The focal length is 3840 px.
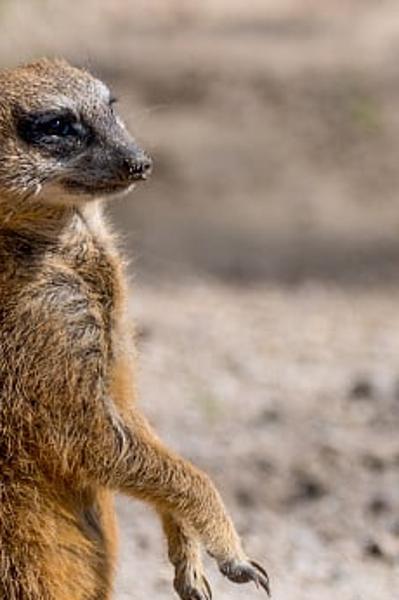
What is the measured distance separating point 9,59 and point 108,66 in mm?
1996

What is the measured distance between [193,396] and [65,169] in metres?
4.90

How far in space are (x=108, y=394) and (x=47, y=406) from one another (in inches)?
5.7

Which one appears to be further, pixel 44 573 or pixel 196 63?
pixel 196 63

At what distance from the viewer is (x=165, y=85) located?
48.7ft

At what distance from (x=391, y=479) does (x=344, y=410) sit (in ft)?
2.58

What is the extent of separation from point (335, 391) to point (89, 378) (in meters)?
5.17

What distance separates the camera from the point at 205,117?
14.3 m

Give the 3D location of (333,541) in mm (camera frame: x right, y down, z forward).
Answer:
(317, 571, 9061)

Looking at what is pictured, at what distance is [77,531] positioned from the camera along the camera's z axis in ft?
17.6

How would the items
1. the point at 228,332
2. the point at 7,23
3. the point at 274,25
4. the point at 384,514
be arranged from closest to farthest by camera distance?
1. the point at 384,514
2. the point at 228,332
3. the point at 7,23
4. the point at 274,25

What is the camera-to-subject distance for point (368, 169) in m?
13.7

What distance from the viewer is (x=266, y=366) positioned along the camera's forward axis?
1092 centimetres

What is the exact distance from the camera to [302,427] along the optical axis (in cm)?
1011

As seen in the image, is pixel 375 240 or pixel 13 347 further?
pixel 375 240

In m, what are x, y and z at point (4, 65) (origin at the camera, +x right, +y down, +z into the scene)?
(-0.67, -0.80, 13.10)

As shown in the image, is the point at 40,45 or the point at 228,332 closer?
the point at 228,332

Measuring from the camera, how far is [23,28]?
14348 mm

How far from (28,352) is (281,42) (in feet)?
34.4

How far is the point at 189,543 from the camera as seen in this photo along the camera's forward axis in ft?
17.9

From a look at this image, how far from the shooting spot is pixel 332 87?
14880 millimetres

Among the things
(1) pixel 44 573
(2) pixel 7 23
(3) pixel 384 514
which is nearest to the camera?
(1) pixel 44 573

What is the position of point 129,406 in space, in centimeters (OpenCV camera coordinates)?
(-10, 15, 553)
